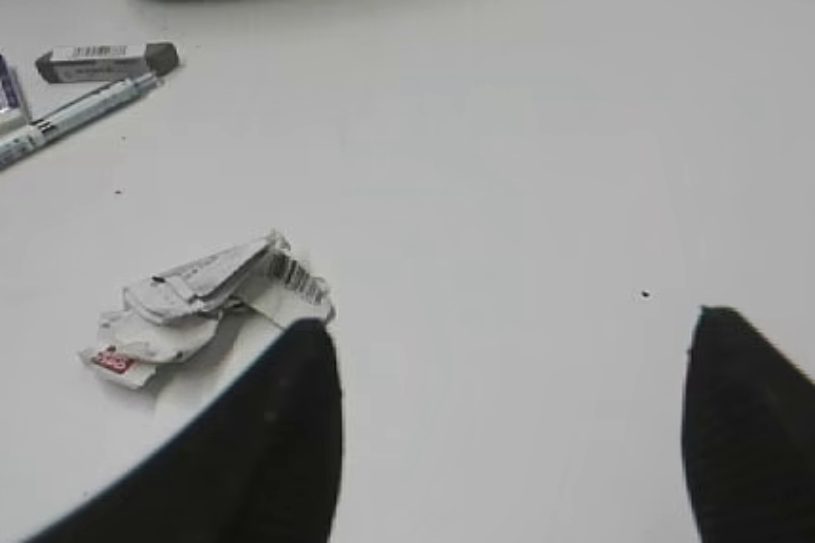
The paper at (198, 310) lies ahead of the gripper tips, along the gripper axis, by 0.211 meters.
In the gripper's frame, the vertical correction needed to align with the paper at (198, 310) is 0.116 meters down.
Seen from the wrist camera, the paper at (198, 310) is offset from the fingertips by 0.118 meters to the left.
